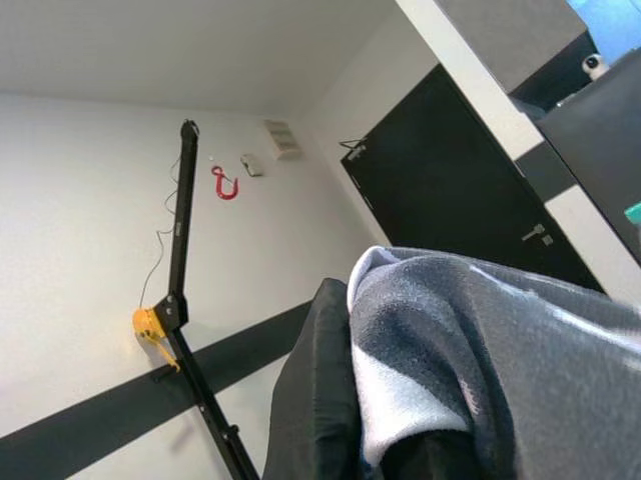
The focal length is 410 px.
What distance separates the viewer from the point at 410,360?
0.066 m

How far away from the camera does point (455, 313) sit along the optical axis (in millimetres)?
68

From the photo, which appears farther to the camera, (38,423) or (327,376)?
(38,423)

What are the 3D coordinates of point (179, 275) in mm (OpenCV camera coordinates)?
(-447, 119, 1266)

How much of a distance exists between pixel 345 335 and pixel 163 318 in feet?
4.836

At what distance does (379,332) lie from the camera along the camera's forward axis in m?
0.068

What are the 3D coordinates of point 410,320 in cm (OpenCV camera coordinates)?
(1.4, 1.4, 6.8)

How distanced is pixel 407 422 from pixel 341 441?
10 mm

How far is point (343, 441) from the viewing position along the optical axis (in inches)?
2.44

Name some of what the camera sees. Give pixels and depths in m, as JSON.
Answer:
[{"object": "shirt", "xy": [481, 340], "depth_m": 0.066}]

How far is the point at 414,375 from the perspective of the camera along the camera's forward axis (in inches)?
2.53

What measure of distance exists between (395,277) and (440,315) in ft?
0.035

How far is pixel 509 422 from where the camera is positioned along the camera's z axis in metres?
0.060

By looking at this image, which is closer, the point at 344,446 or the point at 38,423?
the point at 344,446

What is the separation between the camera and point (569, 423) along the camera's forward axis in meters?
0.060

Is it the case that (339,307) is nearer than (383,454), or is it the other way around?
(383,454)

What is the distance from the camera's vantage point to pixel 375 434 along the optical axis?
0.197 ft
